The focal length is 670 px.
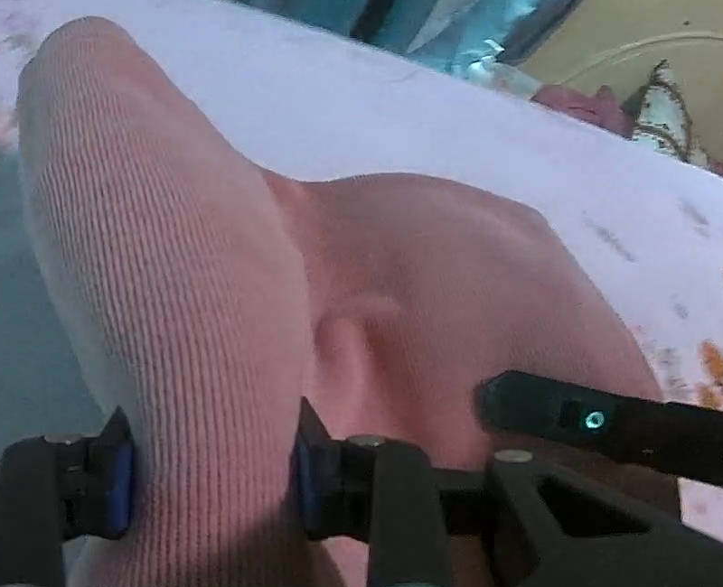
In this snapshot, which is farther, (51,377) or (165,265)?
(51,377)

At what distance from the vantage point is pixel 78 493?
10.2cm

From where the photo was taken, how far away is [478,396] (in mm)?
195

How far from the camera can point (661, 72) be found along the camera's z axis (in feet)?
5.741

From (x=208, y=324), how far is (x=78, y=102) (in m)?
0.081

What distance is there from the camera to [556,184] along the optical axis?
0.582 metres

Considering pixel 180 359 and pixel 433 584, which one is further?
pixel 180 359

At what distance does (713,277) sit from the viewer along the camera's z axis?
0.660m

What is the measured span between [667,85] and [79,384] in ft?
6.332

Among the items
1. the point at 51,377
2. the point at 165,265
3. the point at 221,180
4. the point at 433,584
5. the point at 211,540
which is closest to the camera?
the point at 433,584

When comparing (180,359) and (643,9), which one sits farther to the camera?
(643,9)

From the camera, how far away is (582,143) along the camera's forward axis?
0.689m

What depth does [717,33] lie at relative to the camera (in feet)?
5.605

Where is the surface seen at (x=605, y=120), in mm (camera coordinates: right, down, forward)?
(701, -465, 1770)

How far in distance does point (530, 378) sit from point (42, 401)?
0.530ft

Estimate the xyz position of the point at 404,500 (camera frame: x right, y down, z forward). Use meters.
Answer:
(0.007, 0.029, 0.091)

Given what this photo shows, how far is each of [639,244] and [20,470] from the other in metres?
0.599

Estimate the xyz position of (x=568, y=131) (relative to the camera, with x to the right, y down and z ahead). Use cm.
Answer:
(22.8, -16.8, 69.1)

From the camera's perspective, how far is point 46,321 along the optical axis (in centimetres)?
23.6

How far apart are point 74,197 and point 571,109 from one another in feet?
5.724

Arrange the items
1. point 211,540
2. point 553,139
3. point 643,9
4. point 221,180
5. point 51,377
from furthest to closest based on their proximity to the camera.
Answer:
point 643,9, point 553,139, point 51,377, point 221,180, point 211,540

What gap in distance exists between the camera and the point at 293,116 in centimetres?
43.0

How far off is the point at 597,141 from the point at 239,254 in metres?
0.660
